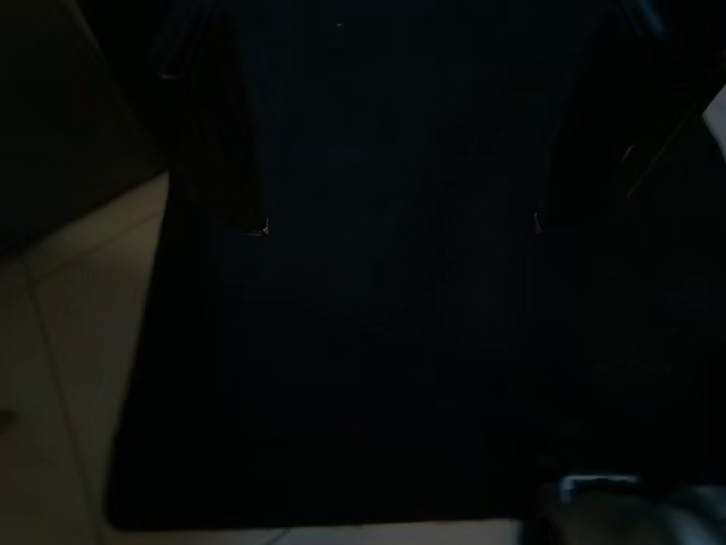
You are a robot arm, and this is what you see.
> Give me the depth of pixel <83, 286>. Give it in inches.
~33.7 in
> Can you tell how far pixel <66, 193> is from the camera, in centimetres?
~80.7 cm
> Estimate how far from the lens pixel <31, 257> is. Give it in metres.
~0.828 m
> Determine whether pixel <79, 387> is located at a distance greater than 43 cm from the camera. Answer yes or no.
Yes
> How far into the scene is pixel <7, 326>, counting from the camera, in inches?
~33.2 in
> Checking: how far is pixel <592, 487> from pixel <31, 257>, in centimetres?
~97.7 cm
